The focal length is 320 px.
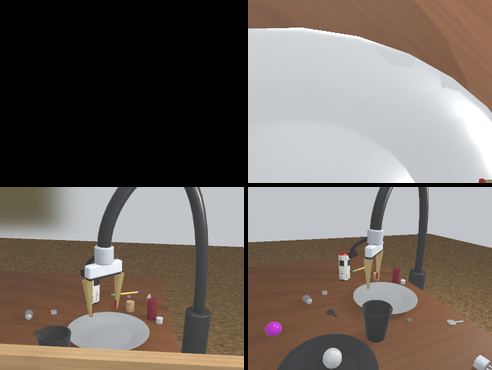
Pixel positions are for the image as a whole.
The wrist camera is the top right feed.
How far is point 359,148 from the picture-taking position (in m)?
0.170

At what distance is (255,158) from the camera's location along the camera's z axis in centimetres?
16.8

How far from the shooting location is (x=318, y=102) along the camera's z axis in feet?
0.500

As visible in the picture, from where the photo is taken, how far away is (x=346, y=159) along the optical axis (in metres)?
0.172

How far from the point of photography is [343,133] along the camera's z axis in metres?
0.166

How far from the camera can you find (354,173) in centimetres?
17.6

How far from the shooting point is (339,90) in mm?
147

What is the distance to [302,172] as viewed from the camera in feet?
0.569

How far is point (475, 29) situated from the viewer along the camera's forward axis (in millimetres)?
152
